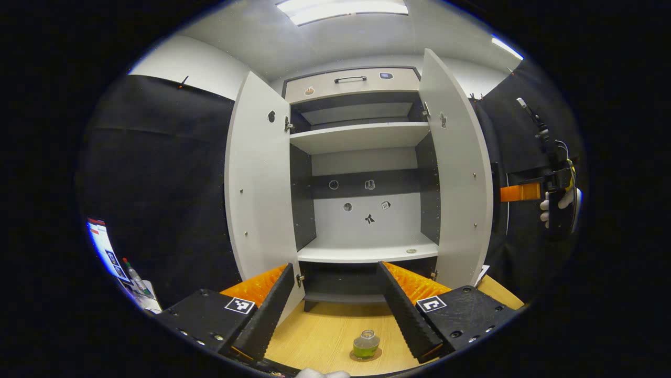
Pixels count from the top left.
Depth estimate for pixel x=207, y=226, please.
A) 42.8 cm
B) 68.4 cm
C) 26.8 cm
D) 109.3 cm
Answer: B) 68.4 cm
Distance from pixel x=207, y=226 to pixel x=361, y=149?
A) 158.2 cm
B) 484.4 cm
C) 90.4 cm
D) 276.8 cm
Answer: C) 90.4 cm
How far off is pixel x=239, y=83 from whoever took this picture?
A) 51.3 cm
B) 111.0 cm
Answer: B) 111.0 cm
